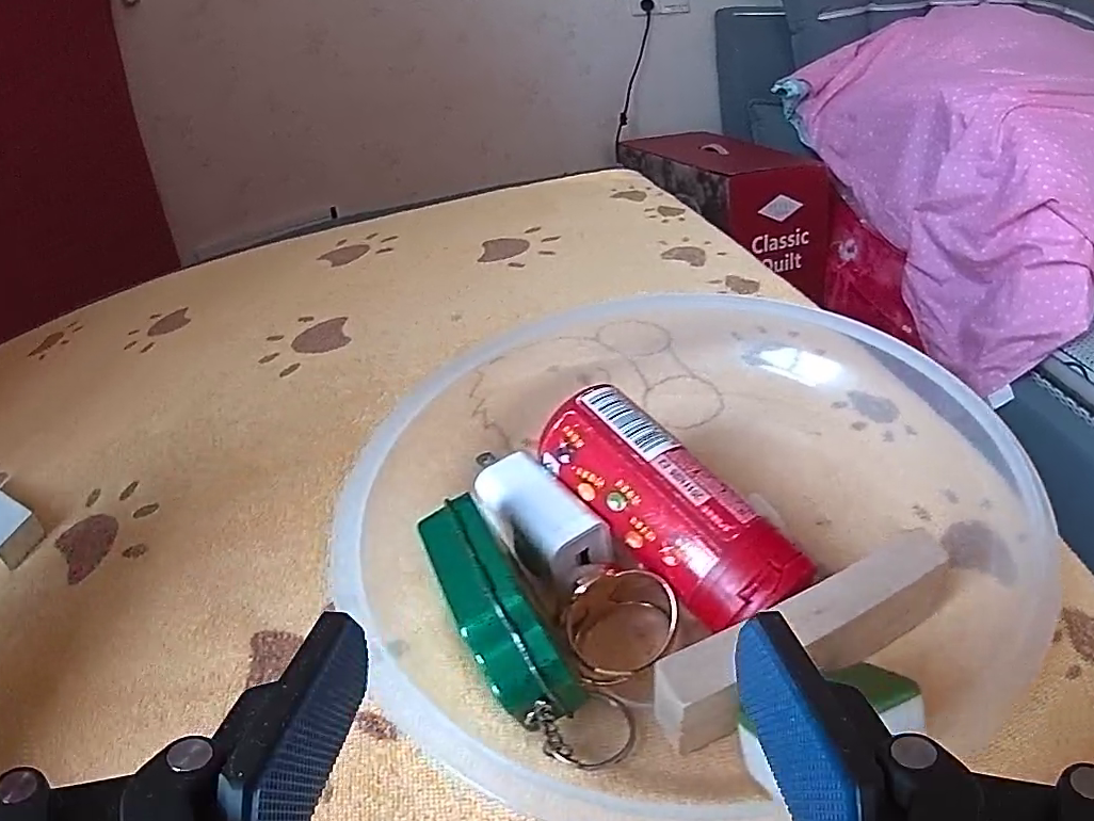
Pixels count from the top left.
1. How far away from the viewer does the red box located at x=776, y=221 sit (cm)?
about 128.4cm
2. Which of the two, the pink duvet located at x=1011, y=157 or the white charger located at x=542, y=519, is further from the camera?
the pink duvet
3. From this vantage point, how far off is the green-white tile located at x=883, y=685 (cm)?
about 13.3cm
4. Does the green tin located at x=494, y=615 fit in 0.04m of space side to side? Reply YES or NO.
YES
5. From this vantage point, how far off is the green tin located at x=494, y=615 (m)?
about 0.151m
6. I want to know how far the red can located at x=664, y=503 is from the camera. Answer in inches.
about 7.0in
